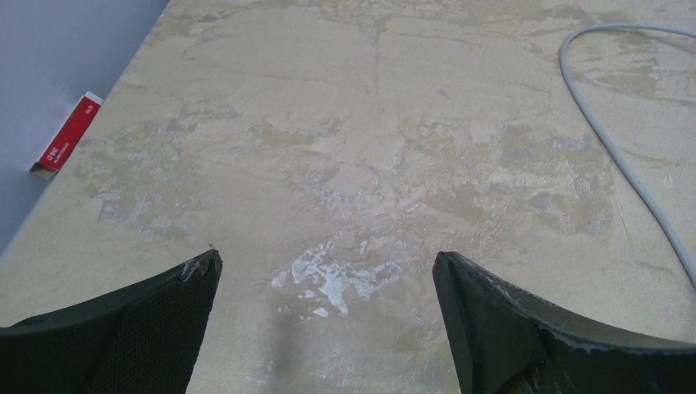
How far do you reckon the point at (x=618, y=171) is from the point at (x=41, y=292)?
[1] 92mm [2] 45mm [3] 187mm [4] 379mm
[4]

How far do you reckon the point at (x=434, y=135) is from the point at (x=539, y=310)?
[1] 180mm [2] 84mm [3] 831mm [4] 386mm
[1]

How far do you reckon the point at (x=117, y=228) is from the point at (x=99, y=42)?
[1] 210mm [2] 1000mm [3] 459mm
[1]

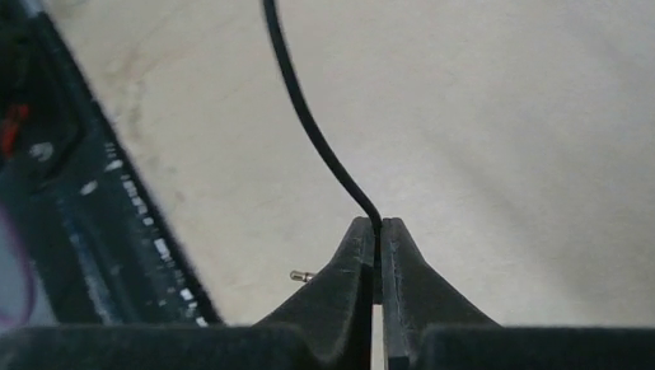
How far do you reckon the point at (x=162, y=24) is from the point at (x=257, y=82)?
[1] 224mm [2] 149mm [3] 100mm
[3]

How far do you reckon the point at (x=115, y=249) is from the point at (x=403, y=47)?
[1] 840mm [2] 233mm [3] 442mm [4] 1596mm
[2]

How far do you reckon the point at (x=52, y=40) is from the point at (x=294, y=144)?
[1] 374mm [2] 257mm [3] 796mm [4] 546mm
[2]

